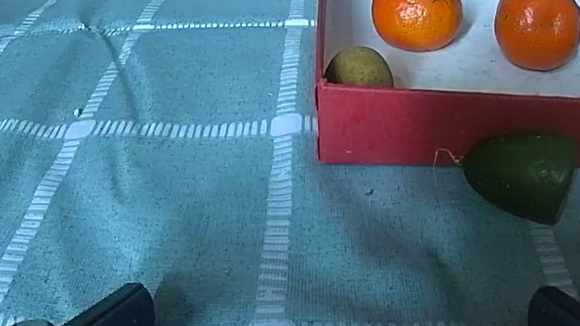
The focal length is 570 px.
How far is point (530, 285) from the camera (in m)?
0.164
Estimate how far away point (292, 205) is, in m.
0.191
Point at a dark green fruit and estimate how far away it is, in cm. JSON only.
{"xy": [521, 175], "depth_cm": 17.3}
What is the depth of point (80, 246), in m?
0.172
